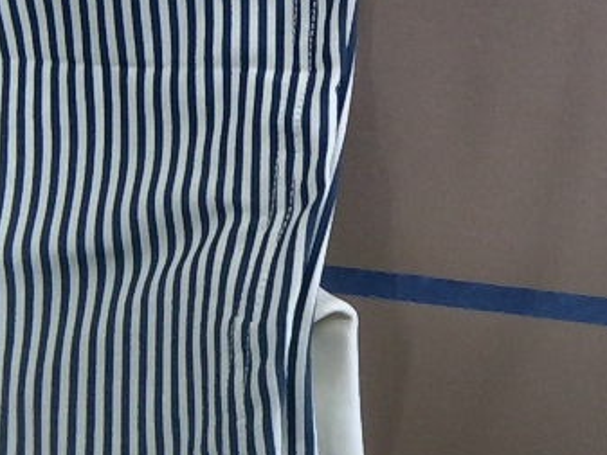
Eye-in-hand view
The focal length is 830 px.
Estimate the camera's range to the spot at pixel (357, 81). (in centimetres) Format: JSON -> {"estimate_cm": 28.7}
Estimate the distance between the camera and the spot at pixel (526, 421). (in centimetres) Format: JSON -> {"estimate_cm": 29.0}
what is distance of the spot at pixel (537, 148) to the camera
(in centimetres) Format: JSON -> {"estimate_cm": 28.1}
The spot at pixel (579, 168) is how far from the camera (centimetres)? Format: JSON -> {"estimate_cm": 28.0}
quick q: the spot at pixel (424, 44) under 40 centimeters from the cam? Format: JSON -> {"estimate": true}
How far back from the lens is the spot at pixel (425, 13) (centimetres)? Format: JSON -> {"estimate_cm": 28.2}
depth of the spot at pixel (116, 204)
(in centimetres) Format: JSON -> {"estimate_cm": 30.1}
